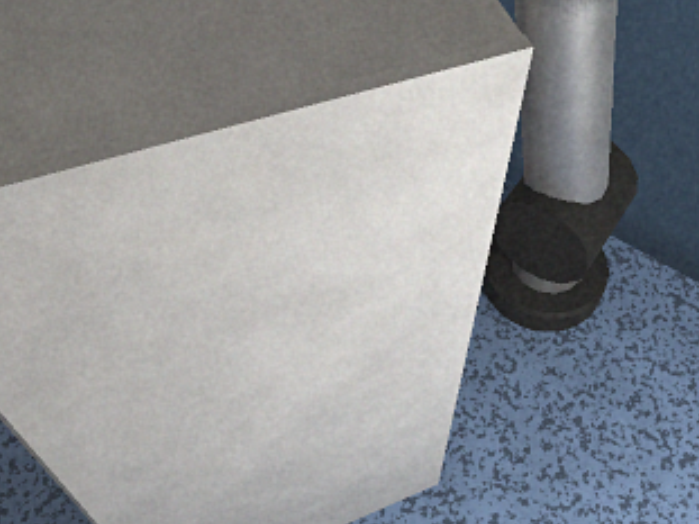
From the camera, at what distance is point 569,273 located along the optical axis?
0.744m

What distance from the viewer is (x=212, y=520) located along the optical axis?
603 mm

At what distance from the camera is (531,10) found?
23.05 inches

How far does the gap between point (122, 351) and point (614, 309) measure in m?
0.591

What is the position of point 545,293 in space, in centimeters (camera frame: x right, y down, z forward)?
(19.5, 3.1, 82.3)

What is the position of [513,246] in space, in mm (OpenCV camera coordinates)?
(152, -14, 768)

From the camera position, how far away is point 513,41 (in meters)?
0.330

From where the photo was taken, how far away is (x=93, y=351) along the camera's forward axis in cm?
38.5

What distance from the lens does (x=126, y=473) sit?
19.40 inches

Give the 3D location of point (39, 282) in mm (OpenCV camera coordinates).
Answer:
(-113, 8, 336)

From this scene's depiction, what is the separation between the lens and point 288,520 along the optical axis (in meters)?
0.669

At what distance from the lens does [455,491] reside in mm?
752

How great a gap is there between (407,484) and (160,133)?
0.491 metres

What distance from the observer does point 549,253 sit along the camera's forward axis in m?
0.742
